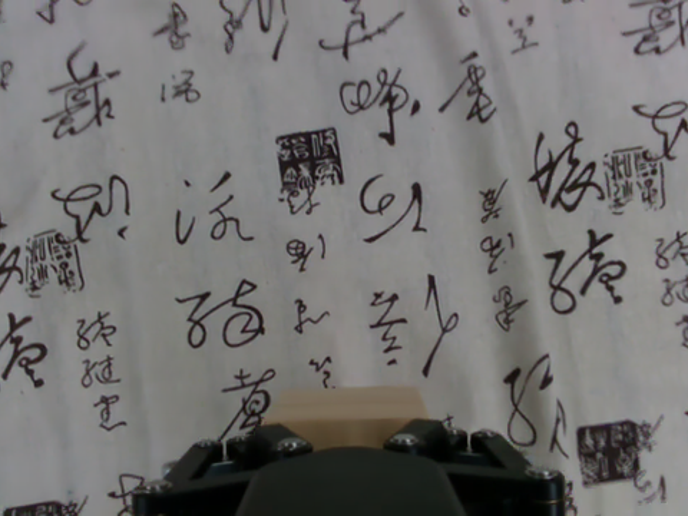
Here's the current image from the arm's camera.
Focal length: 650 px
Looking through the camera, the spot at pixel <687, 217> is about 32 centimetres away.
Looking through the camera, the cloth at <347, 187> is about 32 centimetres away.
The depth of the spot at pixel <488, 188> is 32 centimetres.
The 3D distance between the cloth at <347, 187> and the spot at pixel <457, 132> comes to 6 centimetres.
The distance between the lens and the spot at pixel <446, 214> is 32 centimetres.
